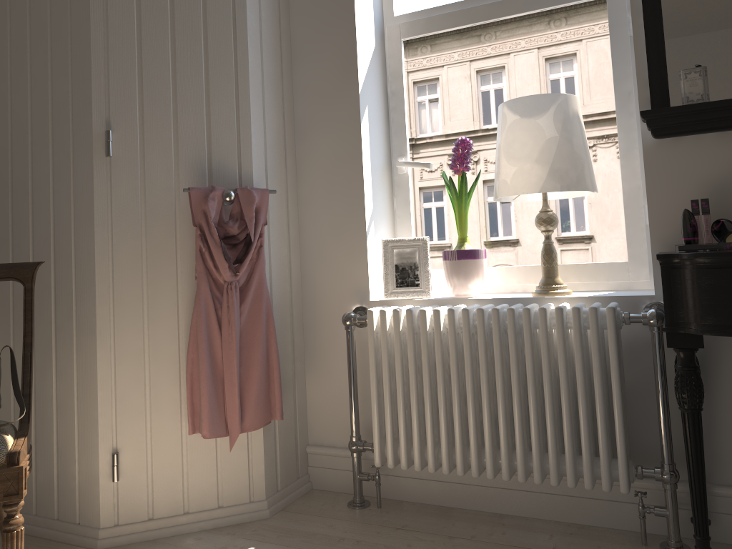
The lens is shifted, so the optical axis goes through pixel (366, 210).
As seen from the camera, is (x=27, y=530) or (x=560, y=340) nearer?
(x=560, y=340)

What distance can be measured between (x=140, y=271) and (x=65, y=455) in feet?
2.09

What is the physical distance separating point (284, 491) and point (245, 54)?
154cm

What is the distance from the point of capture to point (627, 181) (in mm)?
2161

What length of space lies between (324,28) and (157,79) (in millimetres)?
678

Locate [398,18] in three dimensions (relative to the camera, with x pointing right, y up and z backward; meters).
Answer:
(0.13, 0.79, -2.60)

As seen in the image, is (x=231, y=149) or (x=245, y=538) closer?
(x=245, y=538)

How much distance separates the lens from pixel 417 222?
251cm

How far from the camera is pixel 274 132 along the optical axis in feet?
7.70

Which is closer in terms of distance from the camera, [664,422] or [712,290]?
[712,290]

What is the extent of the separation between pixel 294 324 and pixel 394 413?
513 millimetres

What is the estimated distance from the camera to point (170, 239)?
2.10 meters

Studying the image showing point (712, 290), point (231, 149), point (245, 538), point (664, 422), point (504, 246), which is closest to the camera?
point (712, 290)

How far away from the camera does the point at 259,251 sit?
7.15 feet

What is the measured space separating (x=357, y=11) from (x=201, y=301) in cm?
122

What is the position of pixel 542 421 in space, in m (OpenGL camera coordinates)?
(0.54, -0.65, -1.94)

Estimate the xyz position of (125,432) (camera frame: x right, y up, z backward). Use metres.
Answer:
(-0.77, -0.71, -2.01)

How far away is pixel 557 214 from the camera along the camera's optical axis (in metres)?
2.27

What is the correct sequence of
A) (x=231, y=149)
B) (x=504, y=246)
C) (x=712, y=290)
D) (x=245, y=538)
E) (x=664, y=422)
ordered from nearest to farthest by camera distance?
1. (x=712, y=290)
2. (x=664, y=422)
3. (x=245, y=538)
4. (x=231, y=149)
5. (x=504, y=246)

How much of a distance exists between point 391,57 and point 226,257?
42.7 inches

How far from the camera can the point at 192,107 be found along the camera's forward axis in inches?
85.1

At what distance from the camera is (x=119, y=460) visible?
1.98 metres

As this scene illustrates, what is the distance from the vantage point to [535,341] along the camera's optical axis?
1925 mm
